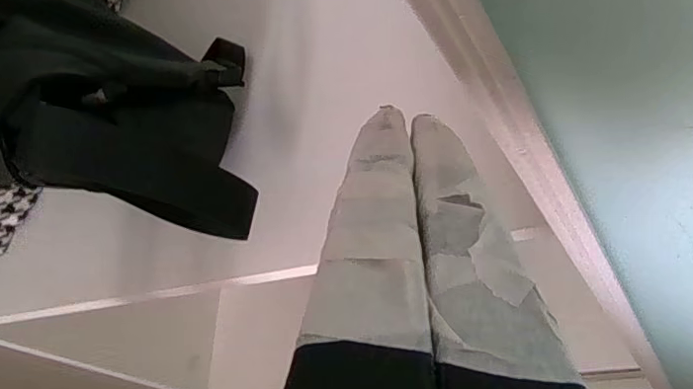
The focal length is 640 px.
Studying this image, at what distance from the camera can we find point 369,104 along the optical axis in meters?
0.543

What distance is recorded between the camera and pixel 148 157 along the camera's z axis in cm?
42.4

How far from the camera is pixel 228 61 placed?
625 mm

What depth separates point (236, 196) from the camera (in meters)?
0.445

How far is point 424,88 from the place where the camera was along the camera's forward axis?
52.1 cm

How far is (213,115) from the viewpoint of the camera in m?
0.562

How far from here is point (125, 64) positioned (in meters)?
0.487

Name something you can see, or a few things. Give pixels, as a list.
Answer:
- bag (39, 94)
